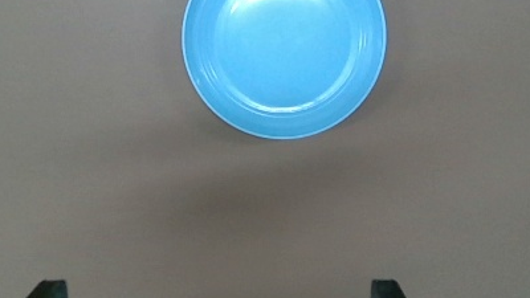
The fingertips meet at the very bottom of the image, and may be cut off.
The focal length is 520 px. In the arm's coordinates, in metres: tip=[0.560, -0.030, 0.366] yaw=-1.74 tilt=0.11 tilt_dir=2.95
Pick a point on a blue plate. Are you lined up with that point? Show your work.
Blue plate: at (285, 32)
Going straight down, the gripper lands at: (243, 89)
Offset right in the picture ≈ 0.042 m
Offset up in the picture ≈ 0.056 m
Picture right, in the arm's axes = (cos(yaw), sin(yaw)) = (cos(-1.74), sin(-1.74)) = (-0.168, -0.986)
Picture up, in the arm's axes = (-sin(yaw), cos(yaw)) = (0.986, -0.168)
Move = offset right × picture right + offset up × picture up = 0.042 × (-0.168, -0.986) + 0.056 × (0.986, -0.168) = (0.048, -0.051) m
Goal = tip + move = (0.560, -0.030) + (0.048, -0.051) = (0.608, -0.081) m
Distance to move = √(0.048² + (-0.051)²) = 0.070 m
Lined up (within 0.02 m)? 0.070 ≥ 0.02, so no
